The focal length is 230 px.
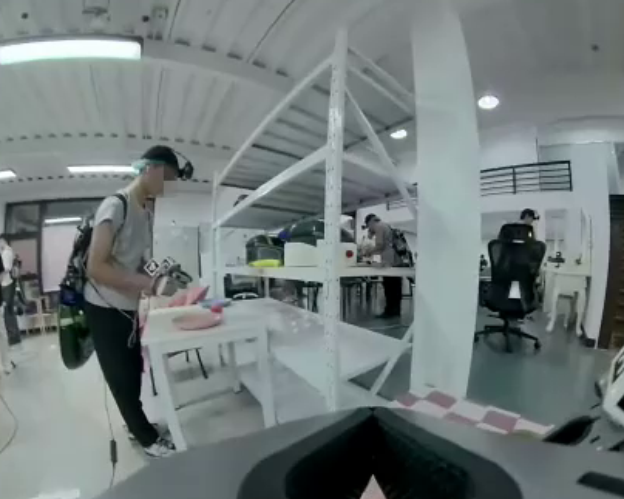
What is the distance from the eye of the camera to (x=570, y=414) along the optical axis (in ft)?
1.880

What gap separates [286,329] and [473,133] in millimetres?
1518

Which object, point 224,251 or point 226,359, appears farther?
point 224,251

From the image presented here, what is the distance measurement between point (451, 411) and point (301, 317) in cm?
138.1

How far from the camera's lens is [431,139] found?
3.045ft

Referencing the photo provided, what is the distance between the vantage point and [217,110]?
278.2cm

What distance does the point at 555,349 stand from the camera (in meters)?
1.288

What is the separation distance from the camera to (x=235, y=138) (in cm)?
350.7

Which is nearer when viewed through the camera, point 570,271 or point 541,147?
point 570,271

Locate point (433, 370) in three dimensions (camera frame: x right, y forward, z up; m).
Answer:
(0.522, 0.834, -0.526)

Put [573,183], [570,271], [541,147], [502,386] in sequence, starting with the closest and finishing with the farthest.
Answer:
[502,386]
[570,271]
[573,183]
[541,147]

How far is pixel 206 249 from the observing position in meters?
5.132

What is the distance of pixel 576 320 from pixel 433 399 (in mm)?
2851

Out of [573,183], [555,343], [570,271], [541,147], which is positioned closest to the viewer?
[555,343]

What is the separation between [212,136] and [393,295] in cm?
355.5

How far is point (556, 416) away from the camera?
0.615 meters

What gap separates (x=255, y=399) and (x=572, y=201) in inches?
279.30

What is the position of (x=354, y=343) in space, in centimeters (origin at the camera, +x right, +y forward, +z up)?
(21.3, 114.5, -49.6)

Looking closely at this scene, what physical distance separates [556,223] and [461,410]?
6474 mm

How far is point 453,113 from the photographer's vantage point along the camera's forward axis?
2.792 feet

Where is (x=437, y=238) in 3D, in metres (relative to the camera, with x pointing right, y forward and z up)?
(0.515, 0.879, 0.061)

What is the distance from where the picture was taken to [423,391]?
56.0 cm

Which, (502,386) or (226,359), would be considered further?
(226,359)
